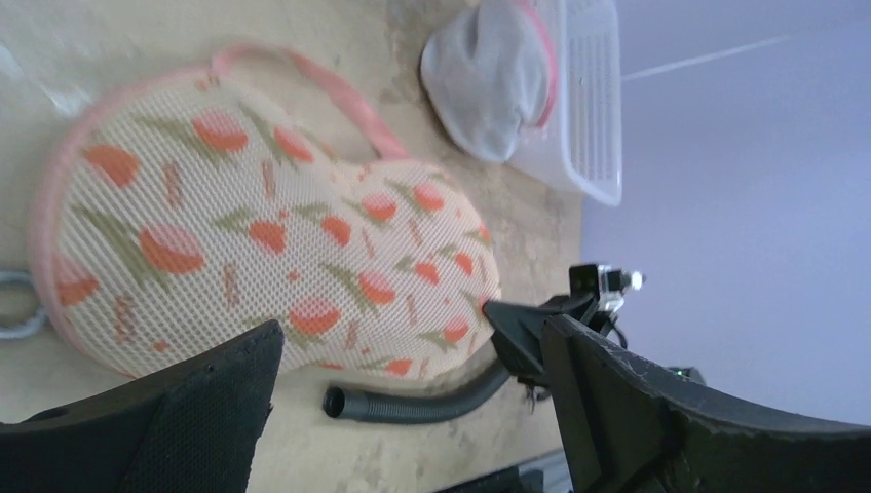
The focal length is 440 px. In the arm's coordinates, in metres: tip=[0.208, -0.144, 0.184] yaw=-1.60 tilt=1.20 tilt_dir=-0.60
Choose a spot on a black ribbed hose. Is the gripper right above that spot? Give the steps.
Black ribbed hose: pixel (364, 406)
Going straight down, the gripper lands at: (215, 308)
Offset right in the picture ≈ 0.137 m
Offset up in the picture ≈ -0.085 m
Picture right, in the arm's axes = (cos(yaw), sin(yaw)) = (cos(-1.60), sin(-1.60)) = (-0.029, -1.000)
Picture up, in the arm's axes = (-sin(yaw), cos(yaw)) = (1.000, -0.029)
Move = offset right × picture right + offset up × picture up = 0.137 × (-0.029, -1.000) + (-0.085) × (1.000, -0.029) = (-0.089, -0.135) m
Goal = tip + move = (0.208, -0.144) + (-0.089, -0.135) = (0.119, -0.279) m
Length of the move = √((-0.089)² + (-0.135)²) = 0.162 m
Lined up (within 0.02 m)? 0.162 ≥ 0.02, so no
